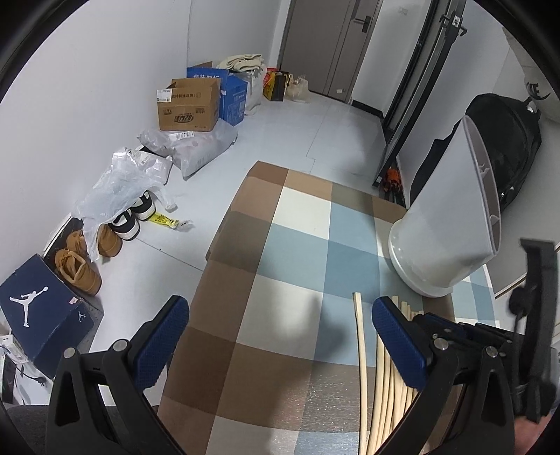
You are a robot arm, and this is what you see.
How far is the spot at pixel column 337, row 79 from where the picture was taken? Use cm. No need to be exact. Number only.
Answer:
175
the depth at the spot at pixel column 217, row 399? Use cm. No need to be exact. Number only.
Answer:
12
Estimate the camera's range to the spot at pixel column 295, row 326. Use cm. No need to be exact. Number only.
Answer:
17
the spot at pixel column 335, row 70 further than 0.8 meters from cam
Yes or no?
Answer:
yes
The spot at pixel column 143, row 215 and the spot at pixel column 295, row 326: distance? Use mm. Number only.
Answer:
702
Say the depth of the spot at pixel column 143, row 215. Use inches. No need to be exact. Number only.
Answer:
25
